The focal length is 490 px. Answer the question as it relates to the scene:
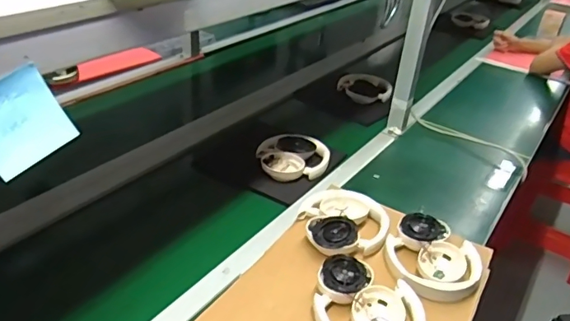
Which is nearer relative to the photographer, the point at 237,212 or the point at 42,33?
the point at 42,33

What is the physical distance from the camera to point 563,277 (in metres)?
1.797

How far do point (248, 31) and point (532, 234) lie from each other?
4.448 ft

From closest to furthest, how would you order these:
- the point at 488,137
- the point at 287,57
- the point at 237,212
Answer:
the point at 237,212 → the point at 488,137 → the point at 287,57

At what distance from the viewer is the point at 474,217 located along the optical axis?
3.827 feet

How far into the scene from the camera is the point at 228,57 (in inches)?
77.18

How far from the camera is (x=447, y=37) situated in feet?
7.585

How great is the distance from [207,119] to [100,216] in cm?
47.9

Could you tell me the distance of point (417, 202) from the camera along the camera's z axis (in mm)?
1217

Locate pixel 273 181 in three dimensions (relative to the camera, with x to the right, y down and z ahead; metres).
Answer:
(-0.025, 0.044, 1.029)

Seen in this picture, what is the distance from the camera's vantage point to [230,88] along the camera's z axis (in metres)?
2.113

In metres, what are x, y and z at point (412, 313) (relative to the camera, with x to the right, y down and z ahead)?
(0.187, 0.224, 0.721)

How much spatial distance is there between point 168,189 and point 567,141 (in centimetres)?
135.4

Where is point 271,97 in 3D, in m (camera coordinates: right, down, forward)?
(-0.039, -0.181, 1.412)

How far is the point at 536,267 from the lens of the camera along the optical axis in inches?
71.91

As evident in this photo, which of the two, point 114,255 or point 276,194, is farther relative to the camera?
point 114,255

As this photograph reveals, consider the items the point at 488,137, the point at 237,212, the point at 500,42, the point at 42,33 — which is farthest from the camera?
the point at 500,42

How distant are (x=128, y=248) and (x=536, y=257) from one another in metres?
1.476

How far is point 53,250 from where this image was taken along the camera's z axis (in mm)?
1353

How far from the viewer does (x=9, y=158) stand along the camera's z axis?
0.421 meters

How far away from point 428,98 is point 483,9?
4.562 feet

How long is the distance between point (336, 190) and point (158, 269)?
37.8cm

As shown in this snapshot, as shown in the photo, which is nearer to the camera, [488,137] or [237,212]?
[237,212]
